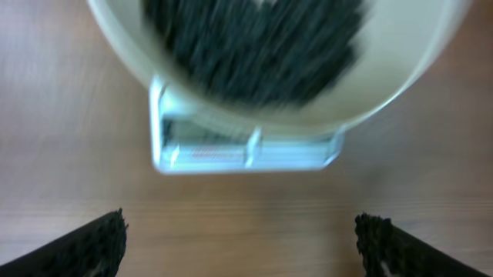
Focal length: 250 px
<question>How deep is the scale at pixel x=192, y=150 relative to the fingertips, in the gripper's pointing direction? Tell me briefly.</question>
<answer>3.8 in.</answer>
<question>How far left or right should I steer the arm to line up with the scale at pixel x=192, y=150? Tell me briefly.</question>
<answer>Best guess: 1.6 in left.</answer>
